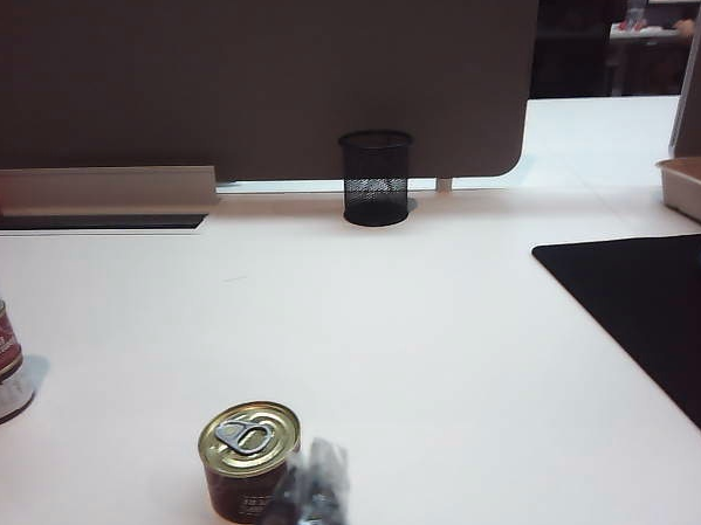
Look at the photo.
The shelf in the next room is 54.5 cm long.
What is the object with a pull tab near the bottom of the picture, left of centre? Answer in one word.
Can

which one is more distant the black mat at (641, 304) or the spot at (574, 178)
spot at (574, 178)

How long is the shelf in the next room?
The shelf in the next room is 54.5 cm long.

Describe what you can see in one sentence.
A white desk with a dark divider along the back holds a small gold-topped tin, a black mesh pen holder and a black mat on the right, with another container partly visible at the left edge.

